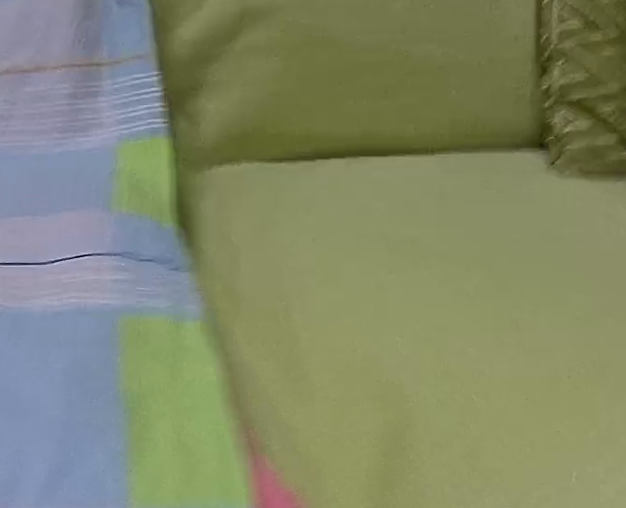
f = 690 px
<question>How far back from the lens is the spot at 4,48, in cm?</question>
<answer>51.9 centimeters</answer>
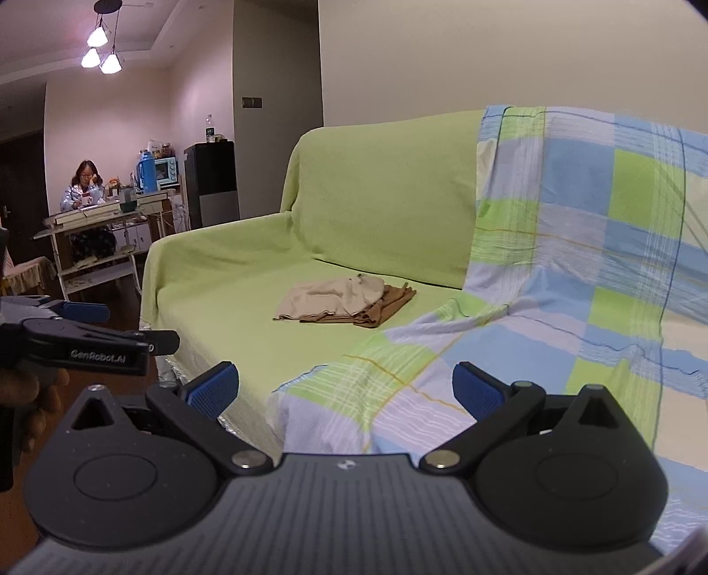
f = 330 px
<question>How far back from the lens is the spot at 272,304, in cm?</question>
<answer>84.2 centimeters</answer>
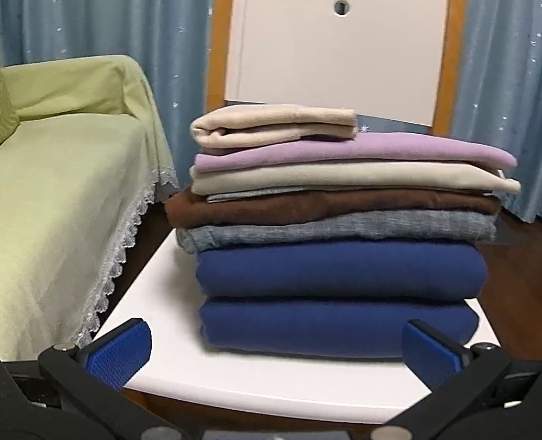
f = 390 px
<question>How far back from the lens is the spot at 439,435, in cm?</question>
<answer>5.9 centimeters</answer>
